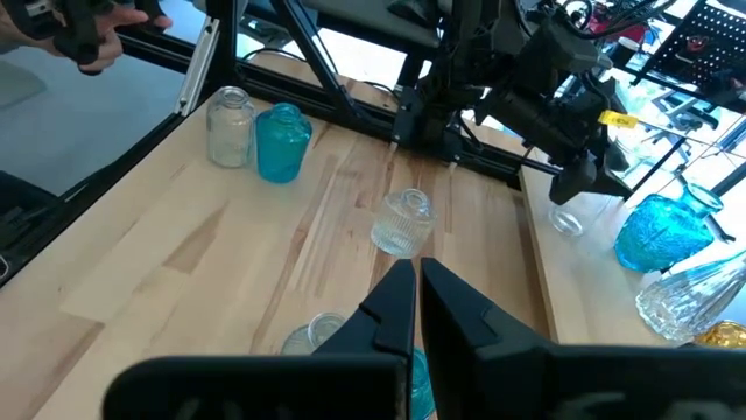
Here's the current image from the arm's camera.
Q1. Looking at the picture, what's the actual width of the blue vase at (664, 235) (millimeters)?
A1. Looks like 88 millimetres.

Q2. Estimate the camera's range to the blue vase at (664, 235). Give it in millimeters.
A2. 470 millimetres, roughly.

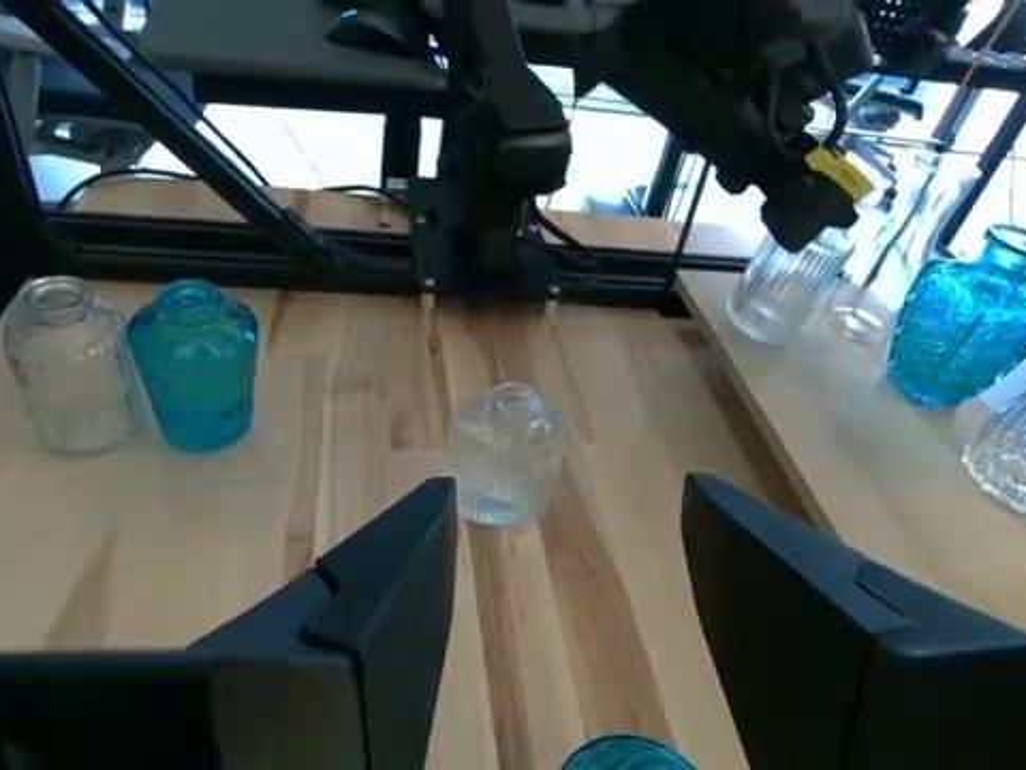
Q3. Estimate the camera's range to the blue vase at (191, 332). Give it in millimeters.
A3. 380 millimetres, roughly.

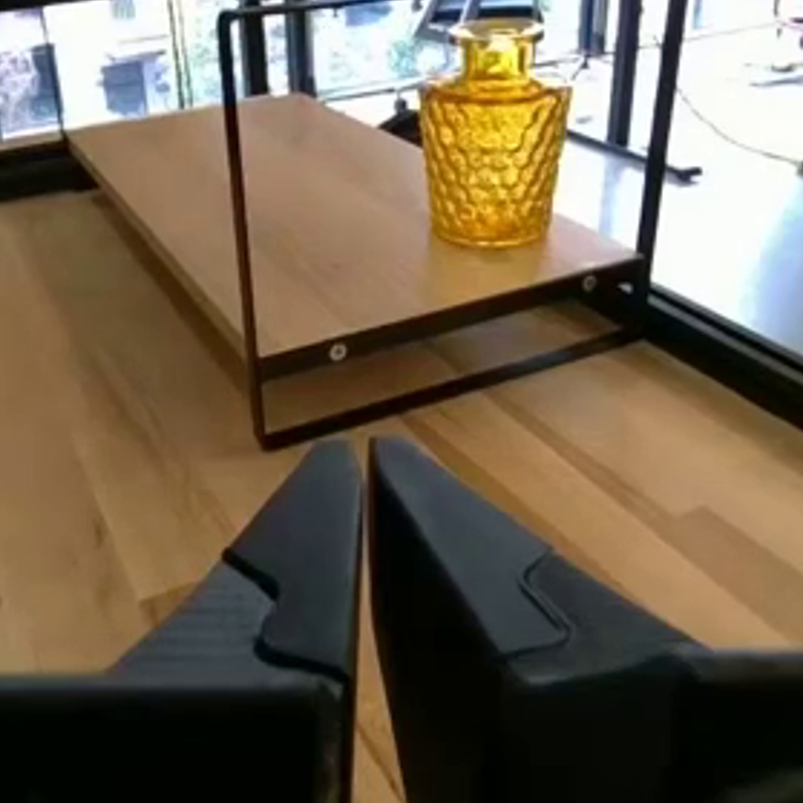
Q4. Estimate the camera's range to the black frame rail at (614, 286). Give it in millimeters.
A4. 471 millimetres, roughly.

